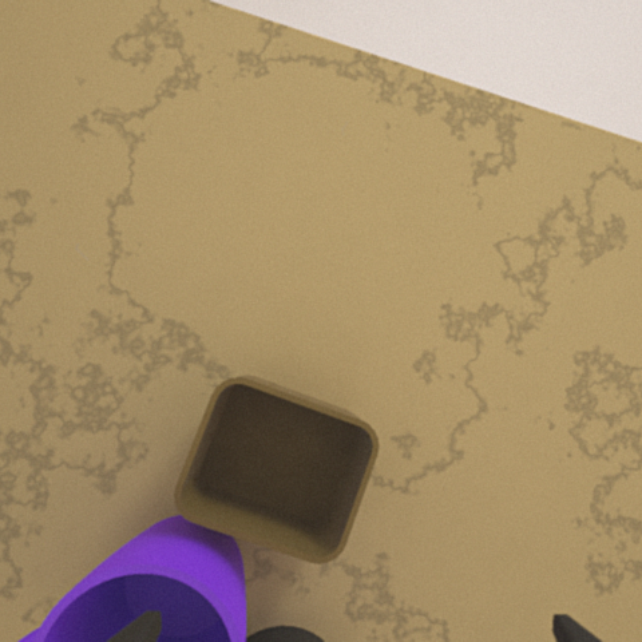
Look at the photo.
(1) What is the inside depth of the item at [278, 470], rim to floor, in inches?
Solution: 2.1
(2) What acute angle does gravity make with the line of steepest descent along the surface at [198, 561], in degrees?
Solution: 2
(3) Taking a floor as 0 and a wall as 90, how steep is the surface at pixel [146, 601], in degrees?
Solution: 0
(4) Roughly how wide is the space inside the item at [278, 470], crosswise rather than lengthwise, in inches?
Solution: 2.2
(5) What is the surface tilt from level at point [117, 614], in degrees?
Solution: 85
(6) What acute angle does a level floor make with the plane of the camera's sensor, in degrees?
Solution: 6
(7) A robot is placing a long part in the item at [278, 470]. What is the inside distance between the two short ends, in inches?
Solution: 2.7
